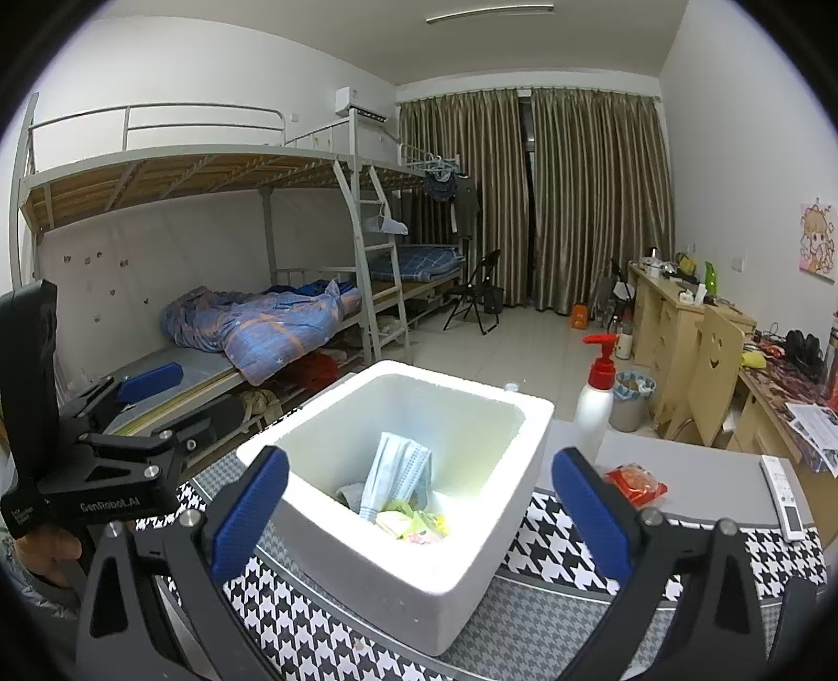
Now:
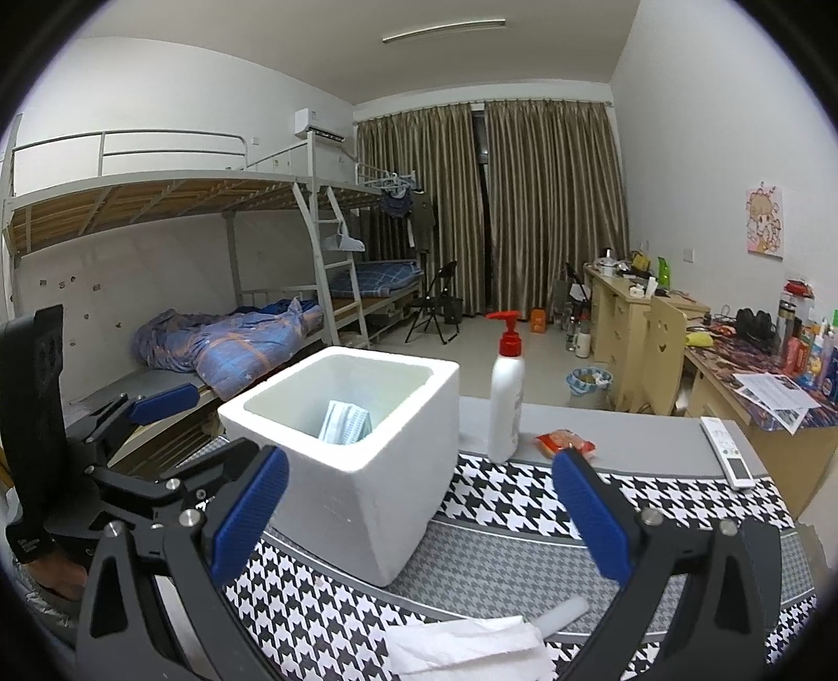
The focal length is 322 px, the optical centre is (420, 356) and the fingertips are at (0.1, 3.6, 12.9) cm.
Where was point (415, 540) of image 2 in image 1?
[475, 605]
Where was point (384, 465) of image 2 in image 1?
[471, 570]
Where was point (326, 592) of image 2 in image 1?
[367, 657]
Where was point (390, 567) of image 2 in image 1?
[448, 641]
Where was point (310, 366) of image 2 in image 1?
[360, 389]
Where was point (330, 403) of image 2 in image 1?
[382, 436]
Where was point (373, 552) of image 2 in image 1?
[437, 641]
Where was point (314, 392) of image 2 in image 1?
[363, 419]
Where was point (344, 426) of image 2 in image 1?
[399, 469]
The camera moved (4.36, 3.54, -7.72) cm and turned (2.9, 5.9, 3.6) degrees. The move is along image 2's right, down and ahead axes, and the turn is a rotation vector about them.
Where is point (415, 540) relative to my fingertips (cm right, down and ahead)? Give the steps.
Same point in image 1: (475, 605)
Lens distortion: too large to triangulate
Depth ≈ 27.5 cm
Right of the camera ≈ -0.5 cm
Down from the camera ≈ 17.8 cm
From the fingertips = (right, down, depth) − fingertips = (-0.5, 17.8, 27.5) − (0.1, 3.6, 12.9) = (-0.6, 14.2, 14.6) cm
Between the fingers? no
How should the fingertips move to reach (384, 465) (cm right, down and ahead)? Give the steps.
Same point in image 1: (471, 570)
Lens distortion: too large to triangulate
Depth ≈ 20.4 cm
Right of the camera ≈ -2.4 cm
Down from the camera ≈ 7.2 cm
From the fingertips = (right, down, depth) − fingertips = (-2.4, 7.2, 20.4) − (0.1, 3.6, 12.9) = (-2.5, 3.6, 7.5) cm
Between the fingers? no
